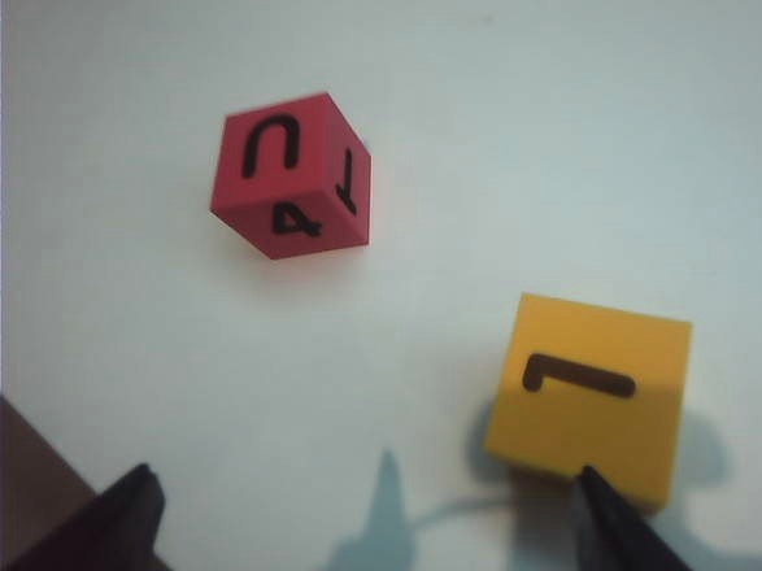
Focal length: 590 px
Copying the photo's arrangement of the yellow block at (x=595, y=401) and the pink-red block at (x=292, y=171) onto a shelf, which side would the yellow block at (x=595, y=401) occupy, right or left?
Right
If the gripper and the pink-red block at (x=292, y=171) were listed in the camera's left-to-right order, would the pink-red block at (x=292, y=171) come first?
Yes
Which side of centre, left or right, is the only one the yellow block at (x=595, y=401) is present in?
Right
